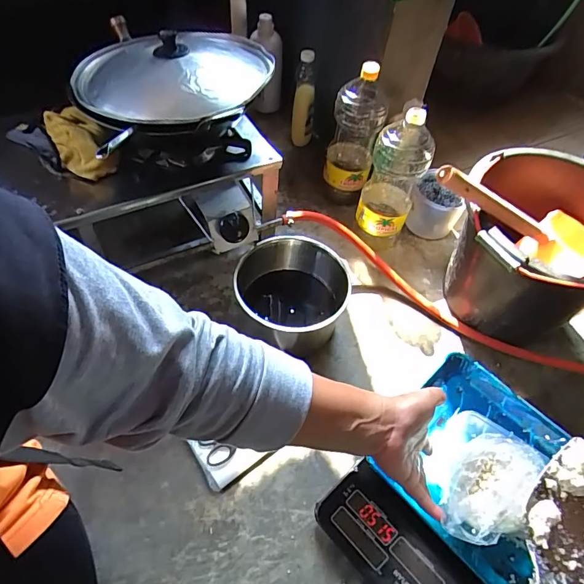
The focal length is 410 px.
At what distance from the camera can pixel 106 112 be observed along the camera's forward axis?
1.937ft

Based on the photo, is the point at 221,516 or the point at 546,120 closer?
the point at 221,516

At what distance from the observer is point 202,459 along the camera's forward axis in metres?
0.626

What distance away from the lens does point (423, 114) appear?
0.679m

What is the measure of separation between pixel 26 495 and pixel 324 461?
16.82 inches

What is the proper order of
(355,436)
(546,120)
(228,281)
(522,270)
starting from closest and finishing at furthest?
(355,436) < (522,270) < (228,281) < (546,120)

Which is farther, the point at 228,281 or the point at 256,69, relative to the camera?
the point at 228,281

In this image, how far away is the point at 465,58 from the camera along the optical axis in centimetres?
120.8

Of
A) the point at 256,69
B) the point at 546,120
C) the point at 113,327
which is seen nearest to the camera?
the point at 113,327

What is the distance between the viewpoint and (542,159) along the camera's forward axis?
729 millimetres

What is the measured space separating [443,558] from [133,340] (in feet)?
1.625

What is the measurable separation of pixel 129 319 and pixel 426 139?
64.5 cm

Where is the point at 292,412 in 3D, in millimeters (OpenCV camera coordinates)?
(0, 98, 339)

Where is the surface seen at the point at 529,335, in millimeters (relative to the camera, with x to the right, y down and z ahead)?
(437, 81, 762)

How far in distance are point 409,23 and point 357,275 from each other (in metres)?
0.459

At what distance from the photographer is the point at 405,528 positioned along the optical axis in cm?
53.7

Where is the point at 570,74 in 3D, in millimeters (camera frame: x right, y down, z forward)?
(838, -655, 1247)

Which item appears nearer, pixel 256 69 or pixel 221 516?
pixel 221 516

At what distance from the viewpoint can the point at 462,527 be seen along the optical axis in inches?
15.83

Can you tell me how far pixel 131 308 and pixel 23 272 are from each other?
7.4cm

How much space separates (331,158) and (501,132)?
2.620 feet

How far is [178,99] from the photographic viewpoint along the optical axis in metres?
0.619

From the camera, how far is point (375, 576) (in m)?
0.536
